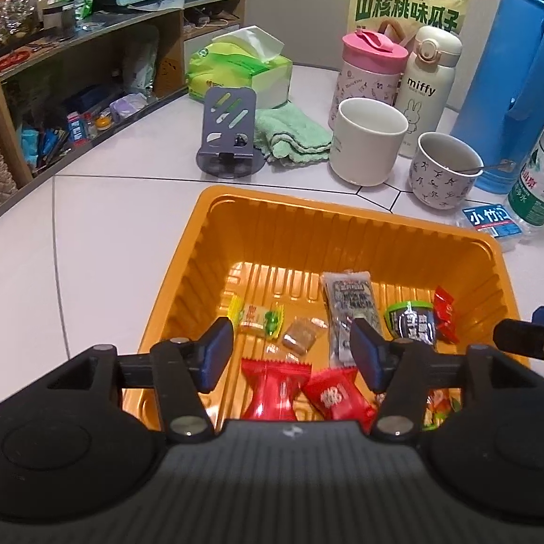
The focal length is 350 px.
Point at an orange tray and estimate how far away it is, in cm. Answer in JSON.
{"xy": [263, 248], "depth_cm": 31.9}
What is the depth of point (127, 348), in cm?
25.9
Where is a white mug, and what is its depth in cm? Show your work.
Pixel: (360, 144)
Endpoints: (333, 130), (397, 154)
Size in the image = sqrt((397 - 333)^2 + (154 - 130)^2) = 68 px
Actual size: about 7.8 cm
Depth = focal length * actual size / size in the image = 350 * 7.8 / 68 = 40.1 cm
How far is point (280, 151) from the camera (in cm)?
40.4
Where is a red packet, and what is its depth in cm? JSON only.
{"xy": [273, 382], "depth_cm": 23.0}
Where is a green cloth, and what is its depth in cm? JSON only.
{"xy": [287, 135], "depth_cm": 41.4}
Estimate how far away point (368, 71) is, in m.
0.416
